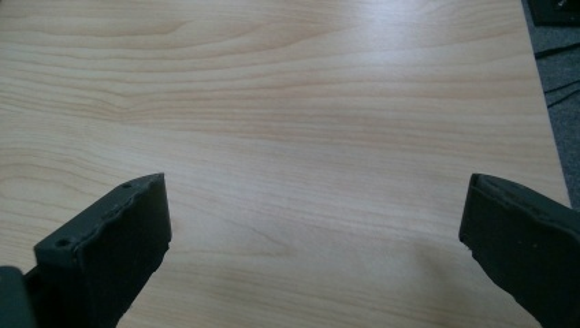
Input: I want to know how far the point at x=535, y=201 is from the camera. I need it in cm. A rough figure will do. Reply in plain English.
Output: Roughly 7 cm.
Input: I want to know how far the point at x=63, y=155 is from the camera. I need it in cm. A rough figure will do. Reply in plain English.
Output: Roughly 15 cm.
Input: I want to know how far the point at x=111, y=298 is from the camera. I need it in cm. A rough figure will do. Reply in plain English.
Output: Roughly 6 cm.
Input: I want to know how far the point at x=196, y=189 is from the camera. I need it in cm. A rough figure will do. Reply in plain English.
Output: Roughly 14 cm.
Input: I want to know how far the point at x=289, y=204 is from the camera. I need it in cm. A rough figure will do. Reply in plain English.
Output: Roughly 13 cm.
Input: I want to know how far the point at x=75, y=36 is from the camera. I need it in cm. A rough figure will do. Reply in plain English.
Output: Roughly 20 cm.
Input: Looking at this photo, what's the depth of the point at x=29, y=222 in cm? A rough figure will do. Reply in plain English.
Output: About 13 cm.
Input: Say how far the point at x=29, y=222 is from the point at x=63, y=155. I need it in cm. A rough figure will do. Reply in plain English.
Output: About 4 cm.
